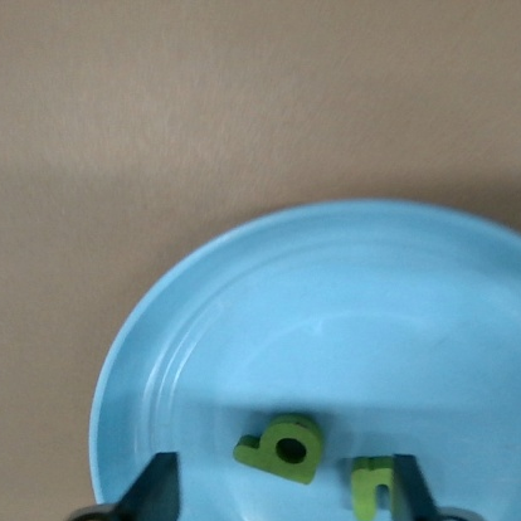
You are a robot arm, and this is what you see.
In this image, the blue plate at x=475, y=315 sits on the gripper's right.
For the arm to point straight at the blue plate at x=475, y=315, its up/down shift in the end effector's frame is 5.9 cm up.
